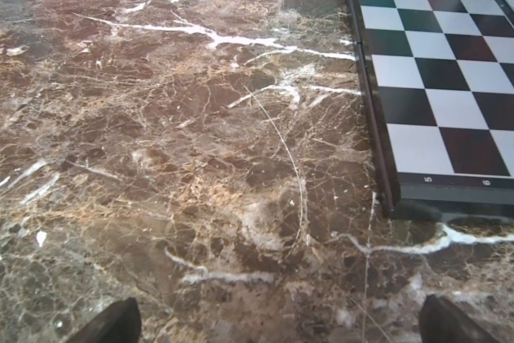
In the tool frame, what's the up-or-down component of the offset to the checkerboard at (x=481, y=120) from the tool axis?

0.9 inches up

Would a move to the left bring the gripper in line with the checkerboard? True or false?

false

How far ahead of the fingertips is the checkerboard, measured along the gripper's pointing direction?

around 4.3 inches

